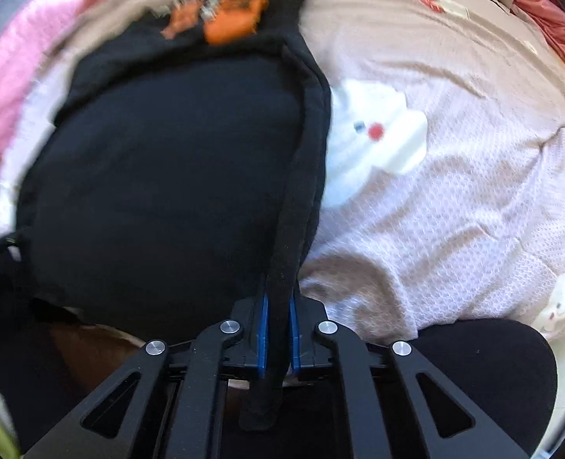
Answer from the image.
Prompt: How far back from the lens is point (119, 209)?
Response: 15.3 centimeters

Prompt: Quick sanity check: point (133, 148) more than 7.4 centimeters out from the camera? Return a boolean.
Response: True

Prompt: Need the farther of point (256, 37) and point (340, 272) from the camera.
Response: Point (256, 37)

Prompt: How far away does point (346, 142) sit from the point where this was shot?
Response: 14.2 centimeters

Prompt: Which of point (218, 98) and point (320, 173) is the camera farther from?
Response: Point (218, 98)

